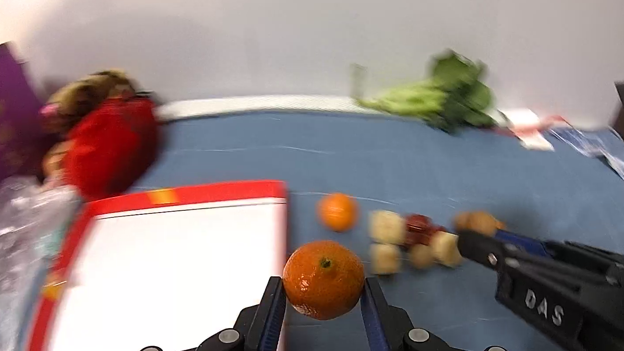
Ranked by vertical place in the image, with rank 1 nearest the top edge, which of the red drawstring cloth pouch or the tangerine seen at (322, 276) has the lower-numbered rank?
The red drawstring cloth pouch
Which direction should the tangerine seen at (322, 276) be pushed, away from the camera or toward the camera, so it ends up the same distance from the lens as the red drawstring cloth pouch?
Away from the camera
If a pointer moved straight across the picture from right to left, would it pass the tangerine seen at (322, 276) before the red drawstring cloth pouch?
Yes
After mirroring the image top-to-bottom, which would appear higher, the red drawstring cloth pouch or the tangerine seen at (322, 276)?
The tangerine
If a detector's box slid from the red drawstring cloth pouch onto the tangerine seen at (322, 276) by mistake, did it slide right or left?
Right
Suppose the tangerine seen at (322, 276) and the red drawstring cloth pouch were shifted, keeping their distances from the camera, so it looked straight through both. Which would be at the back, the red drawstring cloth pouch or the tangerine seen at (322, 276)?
The red drawstring cloth pouch
